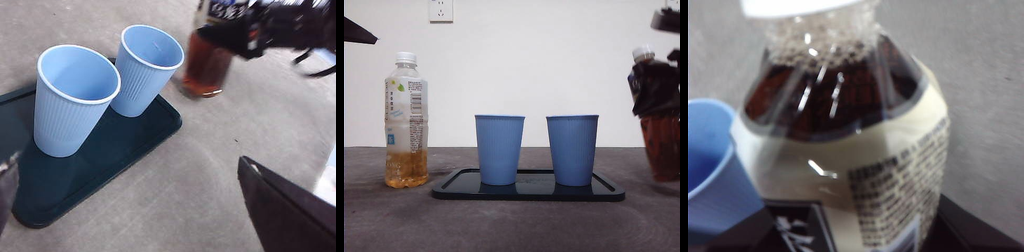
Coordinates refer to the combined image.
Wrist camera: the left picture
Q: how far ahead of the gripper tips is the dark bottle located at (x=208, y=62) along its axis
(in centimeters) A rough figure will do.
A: 38 centimetres.
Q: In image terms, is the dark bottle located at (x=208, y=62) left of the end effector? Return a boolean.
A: False
